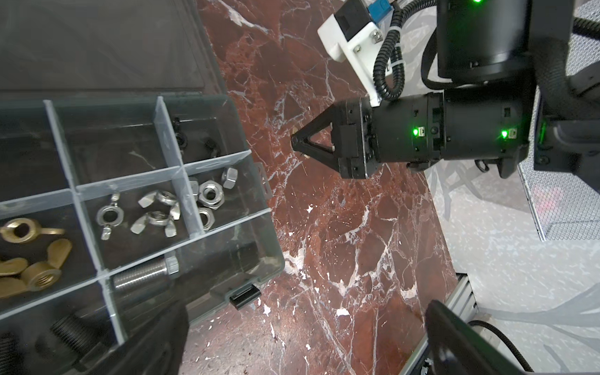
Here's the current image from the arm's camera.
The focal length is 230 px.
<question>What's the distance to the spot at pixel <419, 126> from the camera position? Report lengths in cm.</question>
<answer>18.9</answer>
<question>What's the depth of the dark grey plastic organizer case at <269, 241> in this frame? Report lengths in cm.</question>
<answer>28.2</answer>
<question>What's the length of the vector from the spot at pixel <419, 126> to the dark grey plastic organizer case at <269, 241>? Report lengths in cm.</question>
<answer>19.5</answer>
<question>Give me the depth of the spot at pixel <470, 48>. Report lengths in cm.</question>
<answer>14.7</answer>
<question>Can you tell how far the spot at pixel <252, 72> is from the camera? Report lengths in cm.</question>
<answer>35.3</answer>
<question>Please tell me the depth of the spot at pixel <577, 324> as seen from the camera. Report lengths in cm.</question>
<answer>49.4</answer>
